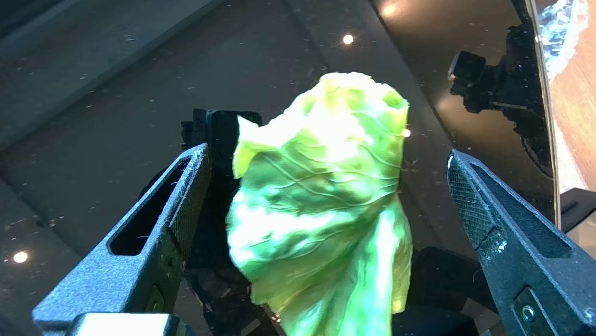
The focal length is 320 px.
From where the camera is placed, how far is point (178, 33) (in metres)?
0.190

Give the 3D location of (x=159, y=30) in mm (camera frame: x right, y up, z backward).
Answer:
(-79, 78, -185)

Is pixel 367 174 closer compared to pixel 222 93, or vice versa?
pixel 367 174

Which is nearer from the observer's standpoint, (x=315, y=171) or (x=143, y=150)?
(x=315, y=171)

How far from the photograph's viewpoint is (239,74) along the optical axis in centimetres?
20.2

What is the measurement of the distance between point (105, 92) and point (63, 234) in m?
0.078

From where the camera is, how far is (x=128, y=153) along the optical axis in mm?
185

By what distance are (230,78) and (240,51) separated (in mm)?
18

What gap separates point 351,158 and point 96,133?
5.74 inches

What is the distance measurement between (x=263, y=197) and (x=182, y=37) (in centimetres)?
13.2

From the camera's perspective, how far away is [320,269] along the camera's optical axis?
4.31 inches

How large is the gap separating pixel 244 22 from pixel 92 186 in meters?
0.130

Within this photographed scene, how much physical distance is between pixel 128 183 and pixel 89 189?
0.019 metres

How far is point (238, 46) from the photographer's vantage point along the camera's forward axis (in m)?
0.201

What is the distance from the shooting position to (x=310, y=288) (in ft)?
0.369

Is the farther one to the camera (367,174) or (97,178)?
(97,178)

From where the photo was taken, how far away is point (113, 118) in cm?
18.1

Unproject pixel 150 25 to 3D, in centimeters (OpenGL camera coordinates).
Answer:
(-8.2, 7.9, -18.2)

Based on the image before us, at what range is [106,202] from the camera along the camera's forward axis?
181 mm

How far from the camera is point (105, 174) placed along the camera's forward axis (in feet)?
0.594

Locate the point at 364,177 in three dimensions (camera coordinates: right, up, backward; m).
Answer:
(0.023, -0.003, -0.110)
